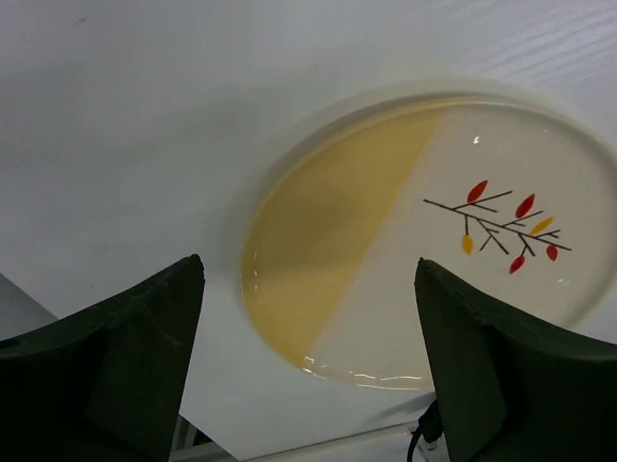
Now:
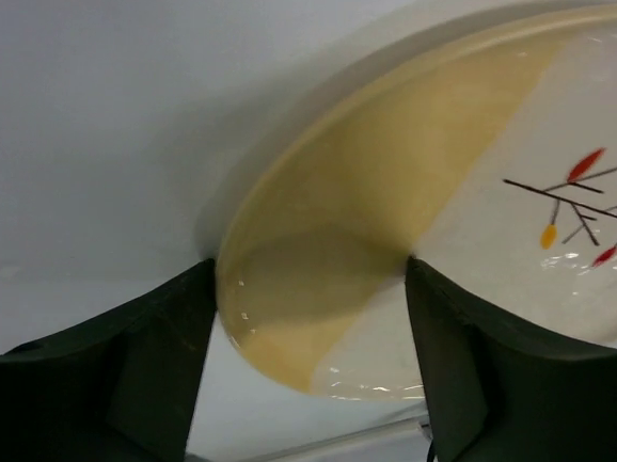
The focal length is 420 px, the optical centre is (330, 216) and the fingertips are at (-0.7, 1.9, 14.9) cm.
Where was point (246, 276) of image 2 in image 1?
[258, 268]
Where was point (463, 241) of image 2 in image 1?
[404, 245]
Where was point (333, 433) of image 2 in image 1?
[333, 434]
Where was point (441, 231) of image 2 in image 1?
[385, 236]
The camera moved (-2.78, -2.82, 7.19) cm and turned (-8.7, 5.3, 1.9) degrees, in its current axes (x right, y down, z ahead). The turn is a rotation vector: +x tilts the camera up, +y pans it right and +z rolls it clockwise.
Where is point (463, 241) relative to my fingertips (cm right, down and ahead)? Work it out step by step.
Match in image 1: (404, 245)
Lens distortion: small
Corrected for the turn = (404, 245) rotated by (8.7, -5.3, -1.9) degrees = (364, 179)
Shift in x = 364 − 463 = -99 px
Pixels from centre = 364 − 330 = 34 px
Depth = (focal length × move right − pixels from centre × move ahead) / shift = (420 × (-2.78) − 34 × 7.19) / (-99) = (-1167.6 − 244.46) / (-99) = -1412.06 / (-99) = 14.3 cm
Right of the camera = (x − centre x) × depth / focal length = (463 − 330) × 14.3 / 420 = 4.5 cm
Down from the camera = (y − centre y) × depth / focal length = (241 − 216) × 14.3 / 420 = 0.9 cm
Offset = (right, down, depth) − fingertips = (4.5, 0.9, 14.3) − (-0.7, 1.9, 14.9) = (5.2, -1.0, -0.6) cm
Between the fingers? no
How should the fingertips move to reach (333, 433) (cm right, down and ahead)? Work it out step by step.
Match in image 1: (333, 434)
Lens distortion: small
Corrected for the turn = (333, 434) rotated by (8.7, -5.3, -1.9) degrees = (301, 359)
Shift in y = 359 − 433 = -74 px
Pixels from centre = 359 − 216 = 143 px
Depth = (focal length × move down − pixels from centre × move ahead) / shift = (420 × (-2.82) − 143 × 7.19) / (-74) = (-1184.4 − 1028.17) / (-74) = -2212.57 / (-74) = 29.9 cm
Right of the camera ≈ 0.2 cm
Down from the camera ≈ 15.7 cm
Offset = (right, down, depth) − fingertips = (0.2, 15.7, 29.9) − (-0.7, 1.9, 14.9) = (0.9, 13.8, 15.0) cm
Between the fingers? no
